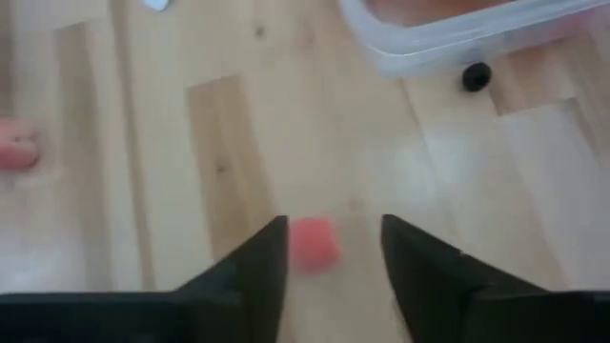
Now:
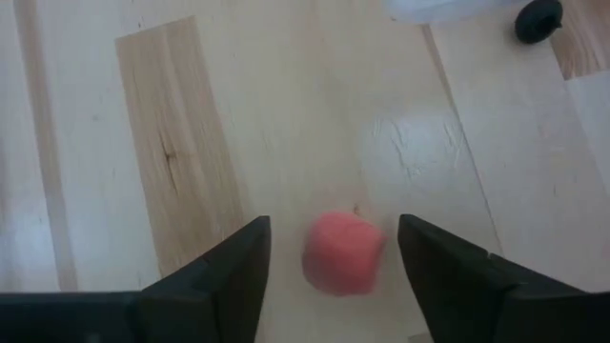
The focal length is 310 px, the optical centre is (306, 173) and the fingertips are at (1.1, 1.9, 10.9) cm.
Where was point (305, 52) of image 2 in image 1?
[317, 98]
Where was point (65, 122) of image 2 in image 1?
[148, 146]
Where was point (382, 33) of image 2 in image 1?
[371, 86]
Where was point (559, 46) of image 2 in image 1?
[496, 91]
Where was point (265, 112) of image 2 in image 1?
[289, 140]
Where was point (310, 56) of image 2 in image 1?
[320, 101]
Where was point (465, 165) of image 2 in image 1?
[432, 181]
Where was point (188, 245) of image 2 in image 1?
[230, 231]
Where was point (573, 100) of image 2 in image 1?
[506, 132]
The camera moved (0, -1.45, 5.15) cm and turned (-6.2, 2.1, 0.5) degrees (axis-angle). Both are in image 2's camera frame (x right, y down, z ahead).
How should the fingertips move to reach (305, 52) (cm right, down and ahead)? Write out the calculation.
Same point in image 1: (317, 98)
Lens distortion: small
With the camera's turn undone = (317, 98) rotated by (6.2, -2.1, -0.5) degrees = (305, 61)
Shift in y = 61 - 52 = 9 px, too small to triangulate
Depth by eye ≈ 13.1 cm
Right of the camera = (x - centre x) × depth / focal length = (305 - 306) × 13.1 / 310 = 0.0 cm
Down from the camera = (y - centre y) × depth / focal length = (52 - 173) × 13.1 / 310 = -5.1 cm
Offset = (right, down, depth) - fingertips = (0.0, -5.1, 13.1) - (1.1, 1.9, 10.9) = (-1.1, -7.0, 2.2) cm
If I closed now, would that point be between the fingertips? no
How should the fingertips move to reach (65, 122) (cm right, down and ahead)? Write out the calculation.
Same point in image 1: (148, 146)
Lens distortion: small
With the camera's turn undone = (148, 146) rotated by (6.2, -2.1, -0.5) degrees = (130, 112)
Shift in x = 130 - 65 = 65 px
Pixels from centre = 130 - 306 = -176 px
Depth = (focal length × move right - pixels from centre × move ahead) / shift = (310 × 0 - (-176) × 5.15) / 65 = (0 - (-906.4)) / 65 = 906.4 / 65 = 13.9 cm
Right of the camera = (x - centre x) × depth / focal length = (65 - 306) × 13.9 / 310 = -10.8 cm
Down from the camera = (y - centre y) × depth / focal length = (122 - 173) × 13.9 / 310 = -2.3 cm
Offset = (right, down, depth) - fingertips = (-10.8, -2.3, 13.9) - (1.1, 1.9, 10.9) = (-11.9, -4.2, 3.0) cm
If I closed now, would that point be between the fingertips? no
